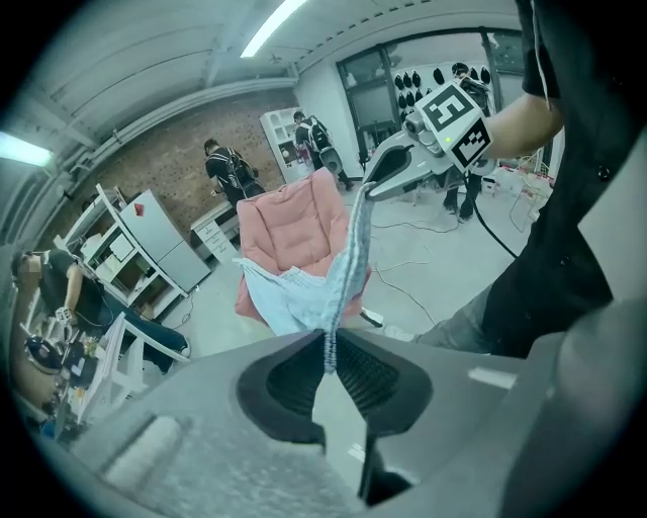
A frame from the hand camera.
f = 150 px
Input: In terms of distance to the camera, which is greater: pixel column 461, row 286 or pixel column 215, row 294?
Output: pixel column 215, row 294
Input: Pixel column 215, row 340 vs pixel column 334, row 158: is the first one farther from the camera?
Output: no
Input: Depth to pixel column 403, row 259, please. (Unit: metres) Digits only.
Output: 1.25
